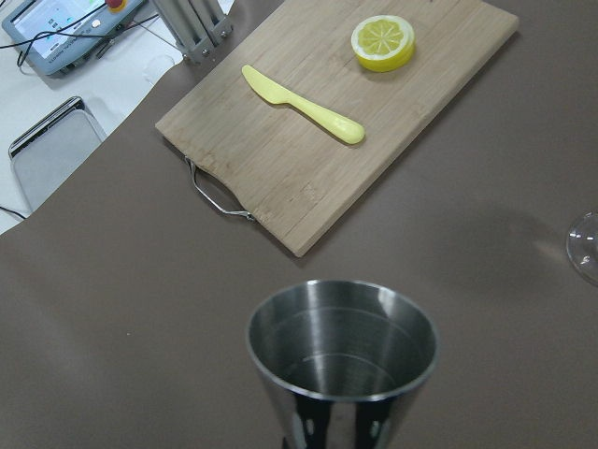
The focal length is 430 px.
- Between the jigger at pixel (343, 355) and the spot at pixel (53, 91), what's closest to the camera?
- The jigger at pixel (343, 355), I think.
- Q: distance between the jigger at pixel (343, 355) and the spot at pixel (53, 91) (cm)?
- Looks like 76.9 cm.
- how far away is the spot at pixel (368, 204) from the camera in this shot
Use cm.
- The spot at pixel (368, 204) sits about 41.6 cm away.
- For this image, determine the depth of the spot at pixel (351, 209). Use cm.
- Roughly 41.8 cm.
- Let me check the distance from the spot at pixel (434, 80) to the spot at pixel (327, 369). Use cm.
- I'd say 34.0 cm.
